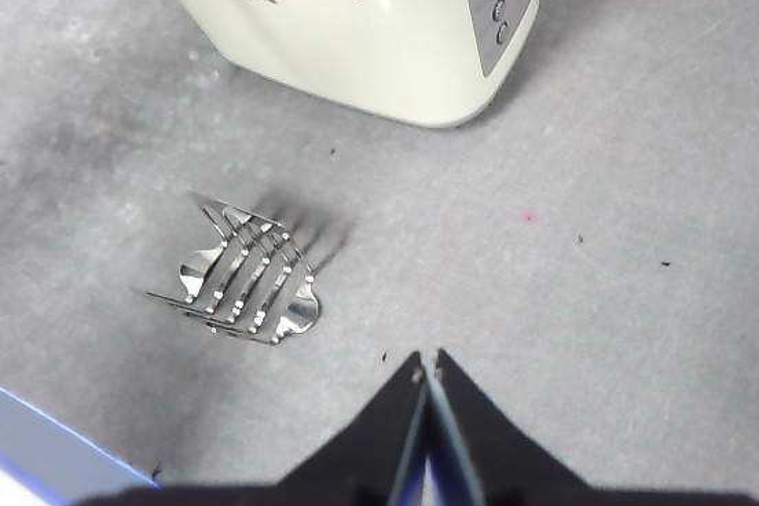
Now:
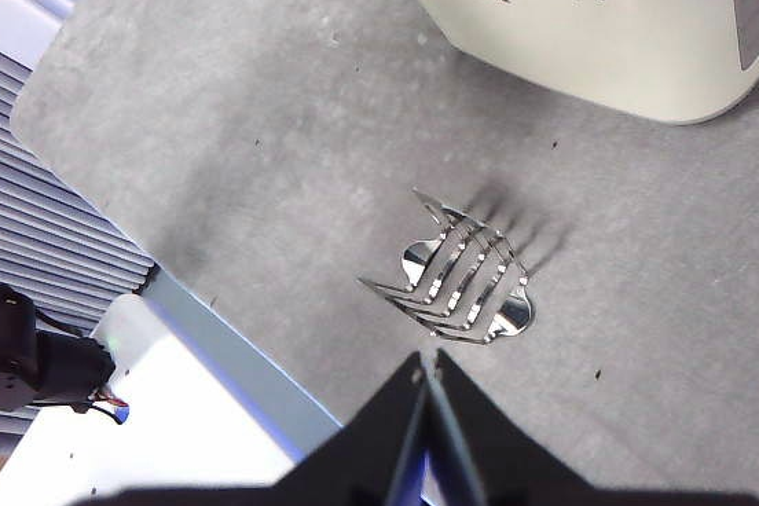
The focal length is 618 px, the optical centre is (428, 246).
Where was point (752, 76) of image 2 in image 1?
[493, 84]
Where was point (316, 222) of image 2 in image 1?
[77, 242]
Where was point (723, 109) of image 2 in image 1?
[473, 113]
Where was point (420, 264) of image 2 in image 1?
[196, 277]
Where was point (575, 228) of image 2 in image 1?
[356, 226]
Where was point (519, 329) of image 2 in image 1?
[306, 325]
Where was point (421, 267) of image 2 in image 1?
[199, 279]
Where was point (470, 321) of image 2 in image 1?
[257, 324]
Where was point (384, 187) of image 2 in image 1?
[157, 201]
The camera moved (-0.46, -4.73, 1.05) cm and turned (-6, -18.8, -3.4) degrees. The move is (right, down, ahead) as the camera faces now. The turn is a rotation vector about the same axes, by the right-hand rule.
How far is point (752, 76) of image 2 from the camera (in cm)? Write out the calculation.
Match in image 1: (493, 84)
Lens distortion: small
Without the rotation = (493, 84) rotated by (6, 18.8, 3.4) degrees = (734, 3)
Parallax in y = 3 − 76 = -73 px
Pixels from centre = 3 − 246 = -243 px
Depth = (focal length × move down − pixels from centre × move ahead) / parallax = (618 × (-4.73) − (-243) × 1.05) / (-73) = (-2923.14 − (-255.15)) / (-73) = -2667.99 / (-73) = 36.5 cm
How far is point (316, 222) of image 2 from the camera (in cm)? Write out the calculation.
Match in image 1: (77, 242)
Lens distortion: small
Without the rotation = (77, 242) rotated by (6, 18.8, 3.4) degrees = (311, 168)
Parallax in y = 168 − 222 = -54 px
Pixels from centre = 168 − 246 = -78 px
Depth = (focal length × move down − pixels from centre × move ahead) / parallax = (618 × (-4.73) − (-78) × 1.05) / (-54) = (-2923.14 − (-81.9)) / (-54) = -2841.24 / (-54) = 52.6 cm
